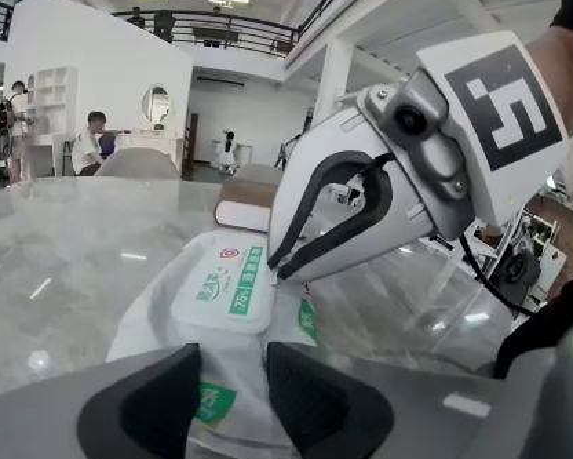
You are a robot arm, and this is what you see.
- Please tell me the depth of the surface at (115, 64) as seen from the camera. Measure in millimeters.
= 2116
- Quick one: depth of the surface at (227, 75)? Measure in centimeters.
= 451.0
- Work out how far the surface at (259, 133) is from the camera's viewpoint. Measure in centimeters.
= 535.3
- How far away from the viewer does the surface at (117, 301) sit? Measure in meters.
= 0.137
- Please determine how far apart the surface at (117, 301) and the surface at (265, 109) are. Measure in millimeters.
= 5979
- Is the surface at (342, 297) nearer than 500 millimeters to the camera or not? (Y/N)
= Y
